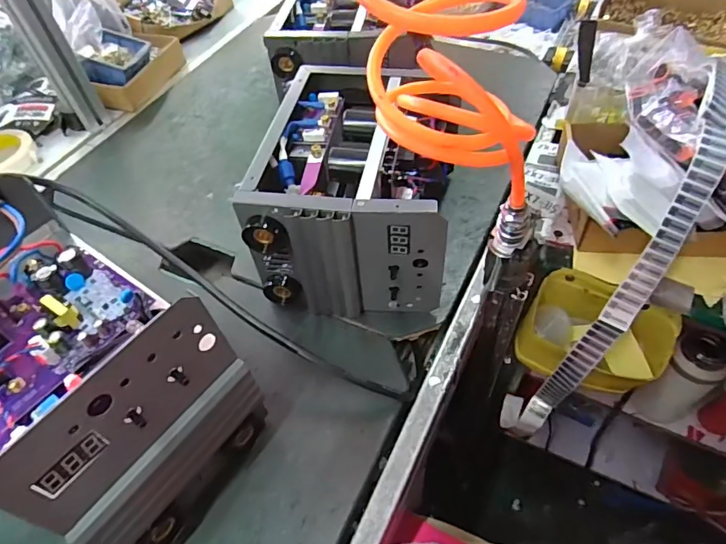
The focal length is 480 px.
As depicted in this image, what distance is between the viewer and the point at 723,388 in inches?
32.36

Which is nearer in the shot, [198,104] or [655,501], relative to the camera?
[198,104]

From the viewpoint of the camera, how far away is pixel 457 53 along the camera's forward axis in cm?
105.4

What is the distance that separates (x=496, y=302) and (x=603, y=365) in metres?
0.155

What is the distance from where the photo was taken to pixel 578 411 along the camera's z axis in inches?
40.31

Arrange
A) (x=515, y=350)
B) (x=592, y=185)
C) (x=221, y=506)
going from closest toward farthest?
(x=221, y=506) < (x=592, y=185) < (x=515, y=350)

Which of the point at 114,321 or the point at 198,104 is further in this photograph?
the point at 198,104

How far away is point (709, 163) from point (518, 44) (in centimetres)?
67.6

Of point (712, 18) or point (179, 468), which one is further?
point (712, 18)

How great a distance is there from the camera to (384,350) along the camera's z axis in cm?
49.6

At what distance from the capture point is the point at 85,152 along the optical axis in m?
0.740

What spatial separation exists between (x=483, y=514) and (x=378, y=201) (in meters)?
0.940

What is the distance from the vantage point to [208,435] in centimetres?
36.4

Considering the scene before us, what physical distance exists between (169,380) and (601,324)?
429 mm

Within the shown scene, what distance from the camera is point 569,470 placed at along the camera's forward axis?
1.075 metres

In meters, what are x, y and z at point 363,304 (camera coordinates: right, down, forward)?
(0.001, 0.034, 0.515)

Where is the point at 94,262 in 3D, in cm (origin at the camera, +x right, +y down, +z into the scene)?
(-22.2, -0.8, 39.8)

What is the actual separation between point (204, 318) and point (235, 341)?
0.199m

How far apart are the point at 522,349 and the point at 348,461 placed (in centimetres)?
30.2

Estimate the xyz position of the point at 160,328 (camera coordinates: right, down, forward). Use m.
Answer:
(-0.125, 0.035, 0.299)

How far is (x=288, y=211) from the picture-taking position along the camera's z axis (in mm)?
419

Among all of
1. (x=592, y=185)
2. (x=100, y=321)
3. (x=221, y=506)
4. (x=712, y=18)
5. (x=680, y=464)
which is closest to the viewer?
(x=100, y=321)

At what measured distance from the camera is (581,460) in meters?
1.013
